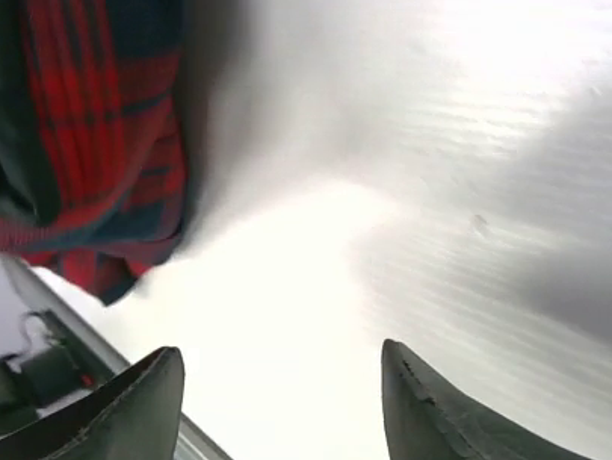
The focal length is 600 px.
Operator: Estimate the camera's range to the surface at x=398, y=348. Roughly is fine. Don't use digits.
Robot: fourteen centimetres
Operator: Depth-wise, how much farther is the surface at x=154, y=26 than the surface at x=166, y=406? Roughly is fine. Don't use digits.
Robot: five centimetres
Operator: Distance of the surface at x=250, y=164 from the lens? Roughly is fine. Don't use digits.
Robot: twenty-two centimetres
Operator: I'd like the distance from the camera to the surface at x=254, y=59. Roughly is fine. Don't use digits.
Robot: twenty centimetres
Operator: Say the depth of the surface at x=170, y=2. Roughly is fine. Don't use digits.
Robot: eighteen centimetres
